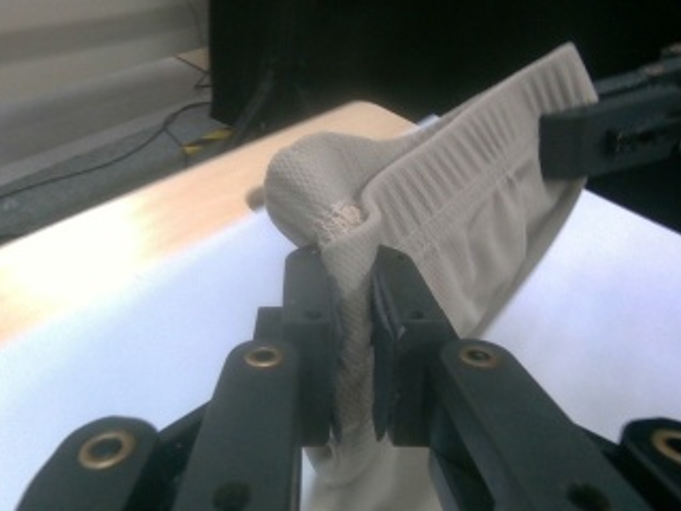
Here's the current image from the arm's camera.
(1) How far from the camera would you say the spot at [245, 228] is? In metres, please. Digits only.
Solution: 0.356
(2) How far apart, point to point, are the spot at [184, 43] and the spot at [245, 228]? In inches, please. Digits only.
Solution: 60.0
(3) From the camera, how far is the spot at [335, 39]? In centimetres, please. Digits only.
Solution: 128.6
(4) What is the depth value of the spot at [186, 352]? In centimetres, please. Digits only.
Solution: 26.7
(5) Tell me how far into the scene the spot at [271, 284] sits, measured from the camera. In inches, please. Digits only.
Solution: 12.5
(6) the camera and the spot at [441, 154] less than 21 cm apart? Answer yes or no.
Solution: Yes.
